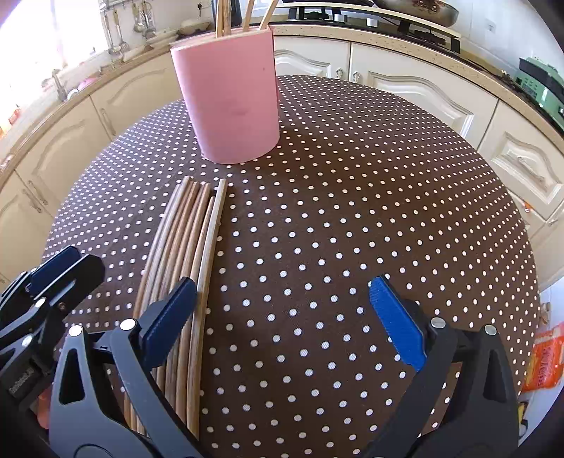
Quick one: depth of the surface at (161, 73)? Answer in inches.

About 28.3 inches

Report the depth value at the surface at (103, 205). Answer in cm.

About 17.0 centimetres

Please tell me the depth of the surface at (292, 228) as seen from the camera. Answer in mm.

About 144 millimetres

